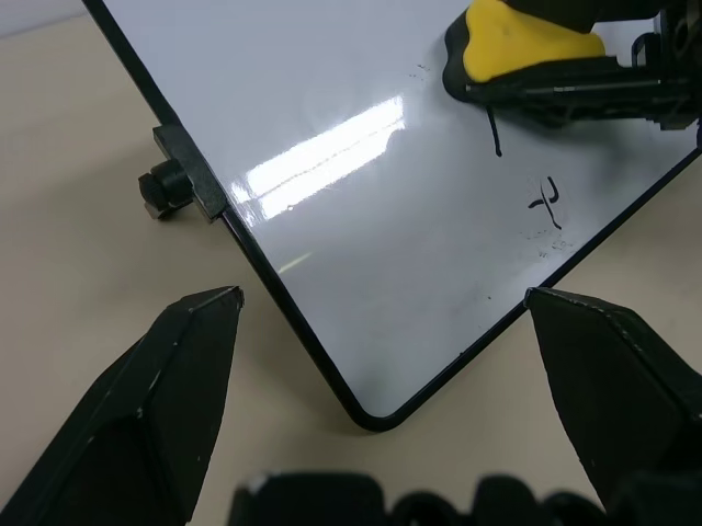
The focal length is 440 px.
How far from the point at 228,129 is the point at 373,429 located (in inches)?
4.07

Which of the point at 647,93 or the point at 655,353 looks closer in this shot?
the point at 655,353

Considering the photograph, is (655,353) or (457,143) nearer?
(655,353)

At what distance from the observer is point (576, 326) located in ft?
0.275

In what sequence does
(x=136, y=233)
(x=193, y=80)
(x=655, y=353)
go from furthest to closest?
(x=136, y=233) → (x=193, y=80) → (x=655, y=353)

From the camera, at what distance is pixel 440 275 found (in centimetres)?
15.1

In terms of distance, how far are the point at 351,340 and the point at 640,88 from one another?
13.5 cm

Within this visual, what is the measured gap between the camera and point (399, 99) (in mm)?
156

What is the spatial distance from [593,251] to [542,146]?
0.187 ft

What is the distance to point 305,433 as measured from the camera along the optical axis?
0.146m

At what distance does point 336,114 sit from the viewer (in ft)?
0.482

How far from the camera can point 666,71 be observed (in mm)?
151

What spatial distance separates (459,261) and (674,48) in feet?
0.349

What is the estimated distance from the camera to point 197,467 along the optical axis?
2.91 inches

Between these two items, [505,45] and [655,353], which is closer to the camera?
[655,353]

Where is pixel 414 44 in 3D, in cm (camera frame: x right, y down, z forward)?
(2.4, -8.2, 16.1)

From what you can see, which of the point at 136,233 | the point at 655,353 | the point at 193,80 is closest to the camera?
the point at 655,353

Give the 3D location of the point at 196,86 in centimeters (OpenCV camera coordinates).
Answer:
(-4.7, -5.5, 13.2)

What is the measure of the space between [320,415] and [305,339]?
0.112ft

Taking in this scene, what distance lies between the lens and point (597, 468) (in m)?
0.075

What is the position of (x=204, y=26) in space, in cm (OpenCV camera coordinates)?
(-4.6, -7.6, 13.6)

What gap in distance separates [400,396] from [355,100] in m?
0.101

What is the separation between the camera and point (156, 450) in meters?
0.061
